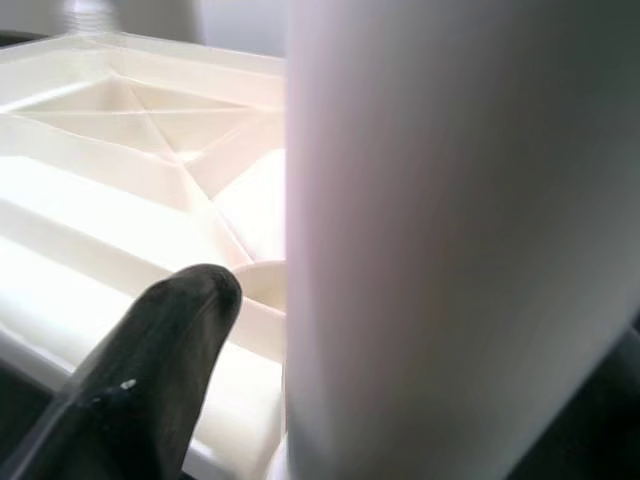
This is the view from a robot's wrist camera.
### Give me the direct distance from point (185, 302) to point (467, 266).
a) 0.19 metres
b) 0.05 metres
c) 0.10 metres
b)

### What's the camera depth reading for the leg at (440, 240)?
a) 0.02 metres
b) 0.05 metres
b)

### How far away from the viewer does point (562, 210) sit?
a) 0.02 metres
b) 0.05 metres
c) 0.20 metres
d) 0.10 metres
b)

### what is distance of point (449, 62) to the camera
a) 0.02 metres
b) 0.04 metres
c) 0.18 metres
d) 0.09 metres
b)

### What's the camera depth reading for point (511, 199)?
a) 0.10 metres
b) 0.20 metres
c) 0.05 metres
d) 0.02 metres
c)

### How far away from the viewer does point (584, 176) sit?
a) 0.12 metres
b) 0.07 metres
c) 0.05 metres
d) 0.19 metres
c)

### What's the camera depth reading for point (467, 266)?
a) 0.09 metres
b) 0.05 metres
b)

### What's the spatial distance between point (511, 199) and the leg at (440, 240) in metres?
0.01 metres

